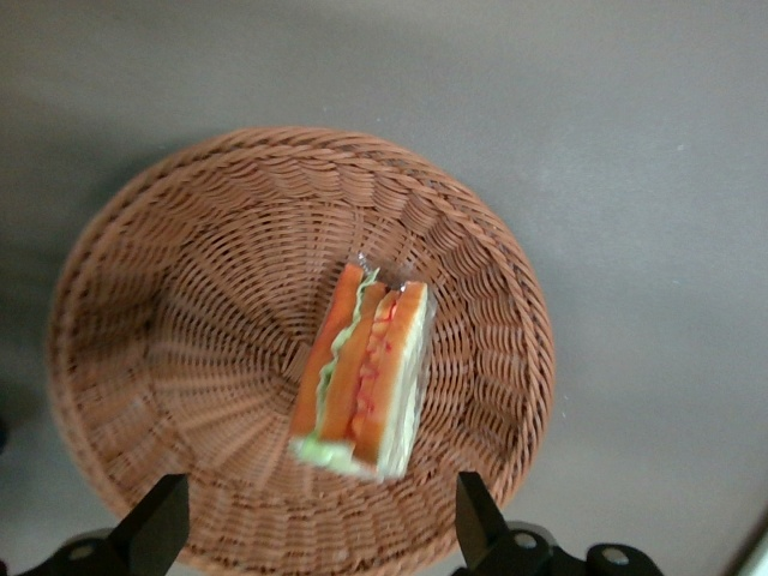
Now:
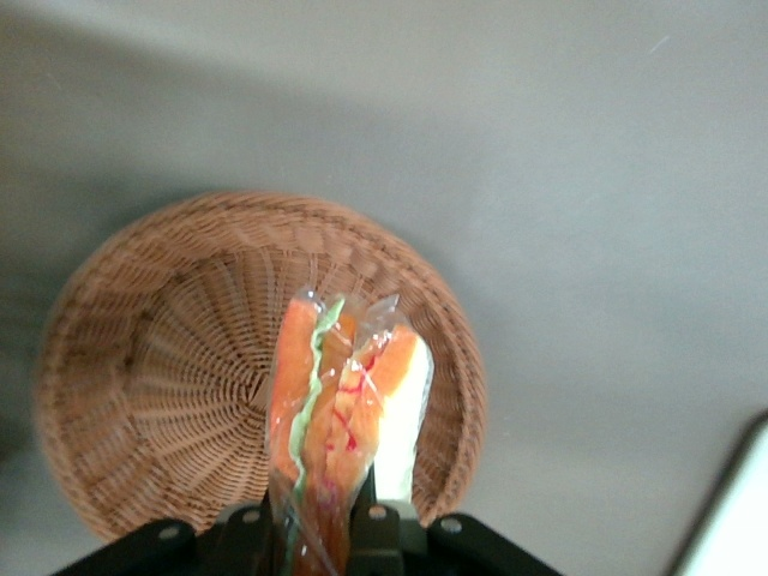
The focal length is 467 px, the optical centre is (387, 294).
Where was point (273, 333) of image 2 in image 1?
[311, 295]
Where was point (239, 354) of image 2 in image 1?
[272, 319]
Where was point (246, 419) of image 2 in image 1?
[278, 392]
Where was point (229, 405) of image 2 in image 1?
[260, 375]
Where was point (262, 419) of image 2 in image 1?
[295, 392]
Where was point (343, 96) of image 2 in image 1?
[398, 22]
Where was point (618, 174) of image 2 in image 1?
[711, 122]
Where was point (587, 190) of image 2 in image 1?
[673, 140]
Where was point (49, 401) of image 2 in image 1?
[62, 367]
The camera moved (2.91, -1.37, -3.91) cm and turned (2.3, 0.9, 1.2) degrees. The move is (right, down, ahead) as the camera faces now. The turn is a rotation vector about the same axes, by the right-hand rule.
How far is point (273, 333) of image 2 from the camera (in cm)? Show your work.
In image 1: (311, 295)
Lens distortion: small
With the camera's turn undone = (311, 295) rotated by (-2.3, -0.9, -1.2) degrees = (304, 315)
Parallax in x = 304 - 273 = 31 px
Pixels from centre = 304 - 387 = -83 px
Depth = (focal length * move right - pixels from centre * move ahead) / parallax = (467 * 2.91 - (-83) * (-3.91)) / 31 = (1358.97 - 324.53) / 31 = 1034.44 / 31 = 33.4 cm
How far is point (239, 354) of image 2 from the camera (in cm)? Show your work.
In image 1: (272, 319)
Lens distortion: small
With the camera's turn undone = (272, 319) rotated by (-2.3, -0.9, -1.2) degrees = (265, 340)
Parallax in x = 265 - 239 = 26 px
Pixels from centre = 265 - 387 = -122 px
Depth = (focal length * move right - pixels from centre * move ahead) / parallax = (467 * 2.91 - (-122) * (-3.91)) / 26 = (1358.97 - 477.02) / 26 = 881.95 / 26 = 33.9 cm
